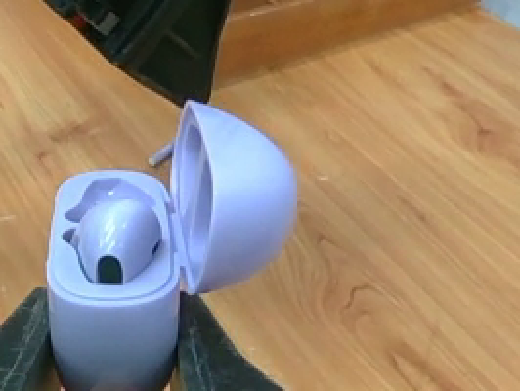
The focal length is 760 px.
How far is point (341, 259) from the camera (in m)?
0.415
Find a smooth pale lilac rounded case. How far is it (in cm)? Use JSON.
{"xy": [223, 210], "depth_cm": 10.7}
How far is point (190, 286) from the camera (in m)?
0.113
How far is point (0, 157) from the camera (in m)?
0.466
